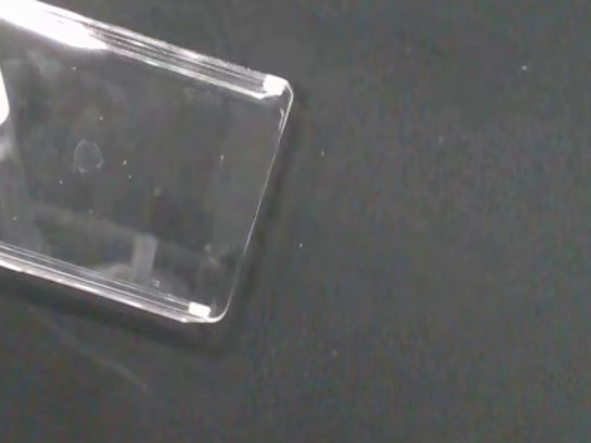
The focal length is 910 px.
Question: How far is the surface at (547, 98) from where the picture was taken? Round it.
Answer: 0.36m.

Question: The surface at (154, 372) is how far from the camera? Round it.
Answer: 0.29m.

Question: Camera distance of the surface at (558, 409)? Round it.
Answer: 0.31m.

Question: Is the surface at (209, 336) more than 0.23m from where the picture was taken? Return a boolean.
Answer: True

